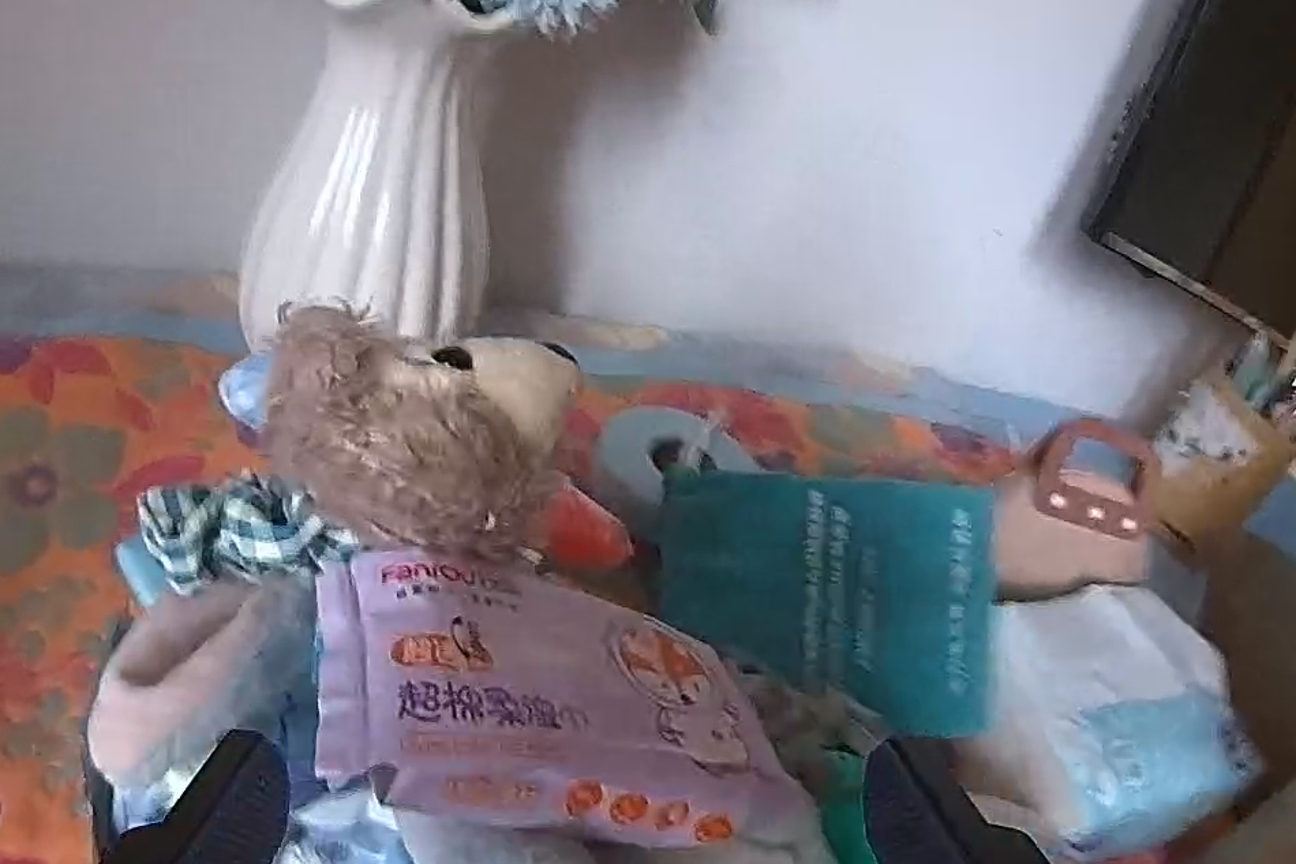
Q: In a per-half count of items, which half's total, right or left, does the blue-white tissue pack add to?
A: right
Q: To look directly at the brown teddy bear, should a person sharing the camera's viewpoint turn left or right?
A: left
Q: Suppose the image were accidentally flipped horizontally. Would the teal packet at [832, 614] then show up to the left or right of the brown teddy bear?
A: left
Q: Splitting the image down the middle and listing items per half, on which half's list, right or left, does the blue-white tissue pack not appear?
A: left
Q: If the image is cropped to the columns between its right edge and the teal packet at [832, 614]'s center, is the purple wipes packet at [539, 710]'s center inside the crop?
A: no
